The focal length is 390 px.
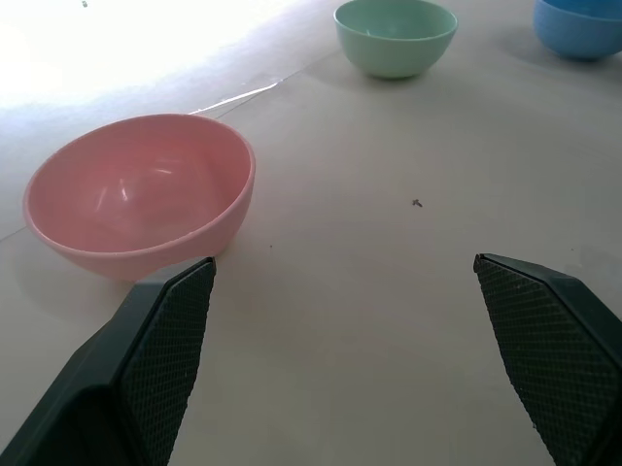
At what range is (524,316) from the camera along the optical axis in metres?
0.082

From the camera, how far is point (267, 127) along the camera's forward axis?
0.355 m

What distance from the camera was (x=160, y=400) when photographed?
0.221 feet

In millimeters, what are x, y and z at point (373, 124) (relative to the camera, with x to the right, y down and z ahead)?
(58, -102, 355)

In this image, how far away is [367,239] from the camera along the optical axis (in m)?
0.260

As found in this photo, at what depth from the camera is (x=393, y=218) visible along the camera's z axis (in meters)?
0.273

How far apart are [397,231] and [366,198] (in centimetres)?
3.9

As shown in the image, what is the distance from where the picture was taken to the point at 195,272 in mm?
90

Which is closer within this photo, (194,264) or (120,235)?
(194,264)

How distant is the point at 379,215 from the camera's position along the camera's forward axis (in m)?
0.276

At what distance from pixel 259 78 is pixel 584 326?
16.35 inches

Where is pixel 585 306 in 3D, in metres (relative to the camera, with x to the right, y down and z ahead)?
(0.050, 0.013, 0.069)

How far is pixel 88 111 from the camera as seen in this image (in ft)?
1.251

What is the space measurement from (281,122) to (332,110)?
0.175ft

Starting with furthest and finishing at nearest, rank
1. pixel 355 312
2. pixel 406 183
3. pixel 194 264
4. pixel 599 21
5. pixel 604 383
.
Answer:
pixel 599 21 > pixel 406 183 > pixel 355 312 > pixel 194 264 > pixel 604 383

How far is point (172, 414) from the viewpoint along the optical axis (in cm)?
7.2

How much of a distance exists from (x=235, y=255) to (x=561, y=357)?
205 millimetres

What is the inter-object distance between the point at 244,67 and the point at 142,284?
0.416 metres

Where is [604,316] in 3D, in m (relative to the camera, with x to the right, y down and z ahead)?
(0.052, 0.014, 0.066)

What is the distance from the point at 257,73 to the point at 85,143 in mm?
230

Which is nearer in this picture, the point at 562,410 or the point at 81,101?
the point at 562,410

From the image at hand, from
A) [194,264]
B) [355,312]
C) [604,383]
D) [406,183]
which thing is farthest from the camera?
[406,183]

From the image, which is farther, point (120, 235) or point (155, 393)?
point (120, 235)
